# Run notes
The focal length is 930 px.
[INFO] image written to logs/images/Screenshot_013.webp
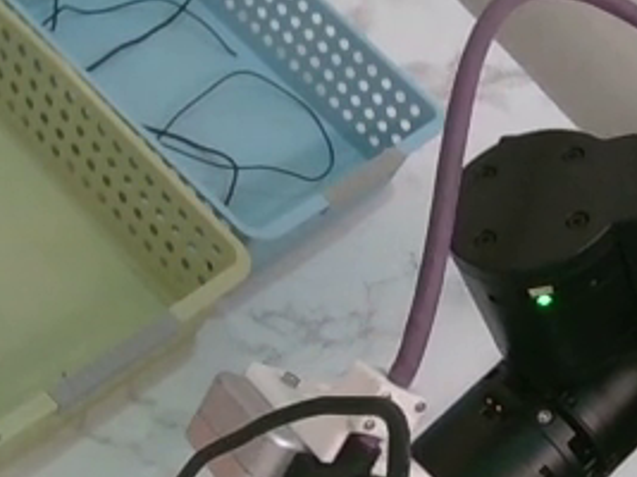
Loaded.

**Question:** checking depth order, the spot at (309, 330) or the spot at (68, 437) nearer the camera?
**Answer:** spot at (68, 437)

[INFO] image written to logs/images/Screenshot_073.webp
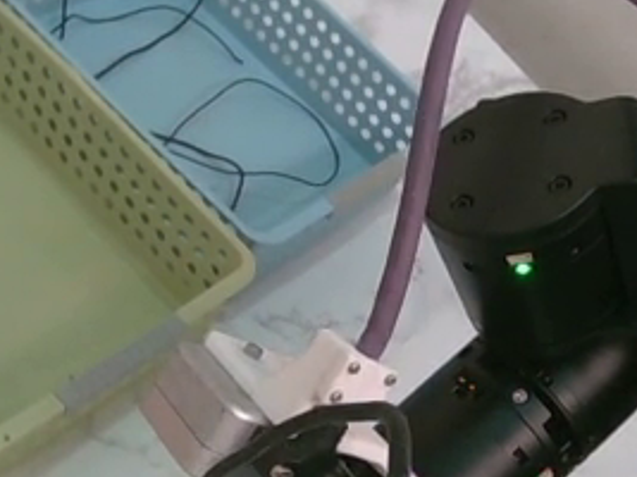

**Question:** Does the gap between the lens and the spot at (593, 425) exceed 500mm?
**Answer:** no

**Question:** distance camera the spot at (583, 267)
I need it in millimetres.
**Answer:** 254

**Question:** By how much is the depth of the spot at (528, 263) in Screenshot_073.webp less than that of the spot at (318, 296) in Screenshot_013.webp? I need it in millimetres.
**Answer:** 393

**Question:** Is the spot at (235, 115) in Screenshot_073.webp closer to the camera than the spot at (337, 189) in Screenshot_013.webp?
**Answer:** no

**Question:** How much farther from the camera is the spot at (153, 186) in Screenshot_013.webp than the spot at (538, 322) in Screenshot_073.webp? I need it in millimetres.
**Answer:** 296

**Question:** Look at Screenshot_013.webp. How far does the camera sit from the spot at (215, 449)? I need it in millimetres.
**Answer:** 261

